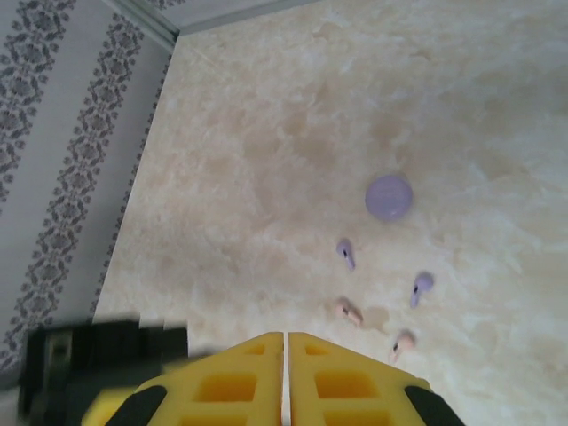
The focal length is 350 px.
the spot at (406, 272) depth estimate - 0.363 metres
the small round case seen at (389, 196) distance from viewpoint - 0.371 metres
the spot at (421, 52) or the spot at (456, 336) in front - the spot at (456, 336)
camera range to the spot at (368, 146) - 0.421 metres
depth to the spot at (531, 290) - 0.302 metres
